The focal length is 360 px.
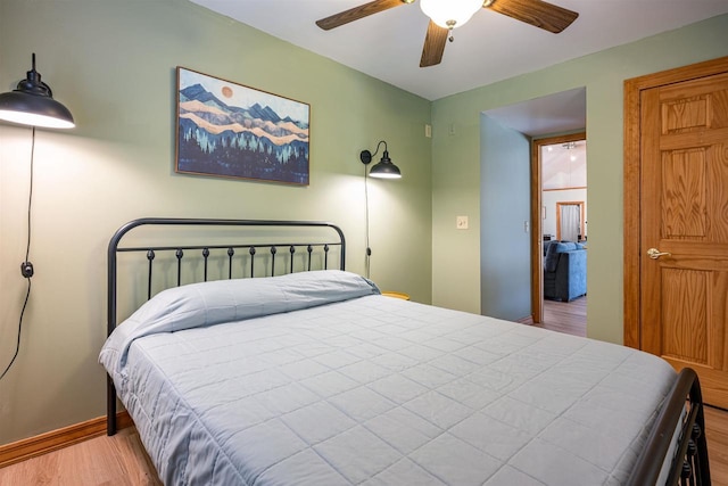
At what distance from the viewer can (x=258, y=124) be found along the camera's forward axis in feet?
7.75

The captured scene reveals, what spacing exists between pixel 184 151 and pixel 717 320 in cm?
344

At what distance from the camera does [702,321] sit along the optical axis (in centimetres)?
233

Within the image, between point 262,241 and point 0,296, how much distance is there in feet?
4.14

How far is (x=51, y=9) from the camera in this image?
66.6 inches

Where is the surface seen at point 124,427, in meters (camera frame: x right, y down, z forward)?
(-1.28, 0.98, 1.91)

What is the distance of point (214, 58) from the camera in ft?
7.18

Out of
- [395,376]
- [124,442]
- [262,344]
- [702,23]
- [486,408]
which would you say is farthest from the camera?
[702,23]

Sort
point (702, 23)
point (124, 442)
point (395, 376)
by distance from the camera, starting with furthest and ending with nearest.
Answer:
point (702, 23) > point (124, 442) > point (395, 376)

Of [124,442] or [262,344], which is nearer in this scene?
[262,344]

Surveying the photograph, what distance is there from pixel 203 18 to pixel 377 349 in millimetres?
2162

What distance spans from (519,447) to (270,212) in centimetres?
205

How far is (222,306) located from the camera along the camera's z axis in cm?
173

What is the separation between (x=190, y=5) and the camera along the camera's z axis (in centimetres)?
209

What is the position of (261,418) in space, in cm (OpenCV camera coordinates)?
(-25, 43, 88)

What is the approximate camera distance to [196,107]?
210 cm

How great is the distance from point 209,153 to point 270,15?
36.8 inches

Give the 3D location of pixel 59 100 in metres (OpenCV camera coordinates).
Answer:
(-1.45, -0.68, 1.71)

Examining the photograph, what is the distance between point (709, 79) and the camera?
7.43 ft

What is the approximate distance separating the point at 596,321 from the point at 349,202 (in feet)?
6.97

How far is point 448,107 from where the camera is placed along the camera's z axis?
11.7 feet

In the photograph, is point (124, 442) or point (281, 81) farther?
point (281, 81)

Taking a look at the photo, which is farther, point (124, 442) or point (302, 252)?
point (302, 252)
